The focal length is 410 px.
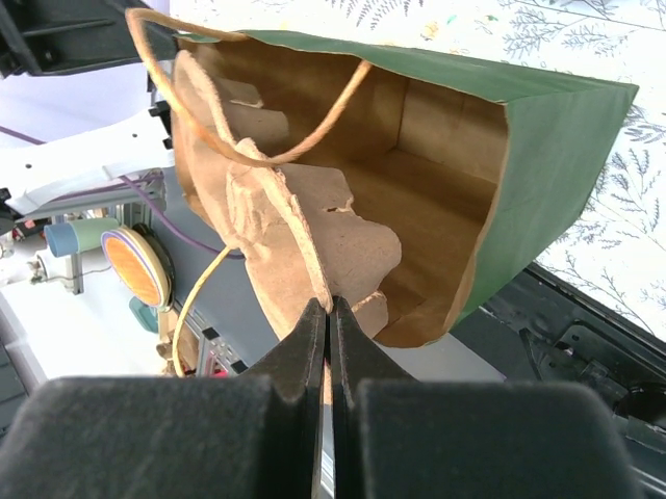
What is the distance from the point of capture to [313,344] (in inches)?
3.82

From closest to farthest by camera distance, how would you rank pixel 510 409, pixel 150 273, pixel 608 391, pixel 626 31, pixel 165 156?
pixel 510 409 → pixel 626 31 → pixel 608 391 → pixel 165 156 → pixel 150 273

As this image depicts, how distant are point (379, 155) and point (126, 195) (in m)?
0.624

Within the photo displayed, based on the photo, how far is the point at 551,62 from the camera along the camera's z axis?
1.146 ft

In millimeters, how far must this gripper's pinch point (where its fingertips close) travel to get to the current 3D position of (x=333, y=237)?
26

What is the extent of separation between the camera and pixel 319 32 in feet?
1.652

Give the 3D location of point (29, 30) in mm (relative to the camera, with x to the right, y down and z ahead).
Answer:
(-169, -124, 225)

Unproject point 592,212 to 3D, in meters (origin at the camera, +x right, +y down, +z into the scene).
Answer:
(0.229, -0.037, 0.358)

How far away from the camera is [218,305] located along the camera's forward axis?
0.849 m

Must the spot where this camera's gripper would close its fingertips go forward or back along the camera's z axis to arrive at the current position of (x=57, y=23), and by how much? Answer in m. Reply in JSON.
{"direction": "forward", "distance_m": 0.081}

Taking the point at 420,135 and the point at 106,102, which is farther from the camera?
the point at 106,102

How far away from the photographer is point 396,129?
425mm

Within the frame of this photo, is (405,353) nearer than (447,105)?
No

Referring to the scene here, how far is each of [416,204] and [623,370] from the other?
0.248m

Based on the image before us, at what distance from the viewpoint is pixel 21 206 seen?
1.528ft

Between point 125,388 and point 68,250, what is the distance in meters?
1.097

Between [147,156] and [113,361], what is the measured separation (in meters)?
2.479

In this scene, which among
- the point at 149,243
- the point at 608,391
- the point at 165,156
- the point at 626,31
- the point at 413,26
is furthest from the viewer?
the point at 149,243

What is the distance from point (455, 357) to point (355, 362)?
442 mm

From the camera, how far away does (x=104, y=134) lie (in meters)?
0.495

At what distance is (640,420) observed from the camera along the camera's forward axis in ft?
0.949

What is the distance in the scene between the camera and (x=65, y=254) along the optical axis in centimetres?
95.1

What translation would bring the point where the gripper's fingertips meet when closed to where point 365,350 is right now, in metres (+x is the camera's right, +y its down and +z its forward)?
(0.009, 0.003, -0.056)

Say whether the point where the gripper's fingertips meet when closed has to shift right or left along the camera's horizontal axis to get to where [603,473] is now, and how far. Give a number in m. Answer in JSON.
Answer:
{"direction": "right", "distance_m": 0.021}

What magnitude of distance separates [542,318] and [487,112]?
211 millimetres

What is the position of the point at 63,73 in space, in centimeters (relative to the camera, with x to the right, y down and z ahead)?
(-16.0, -10.7, 23.9)

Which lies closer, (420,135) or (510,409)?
(510,409)
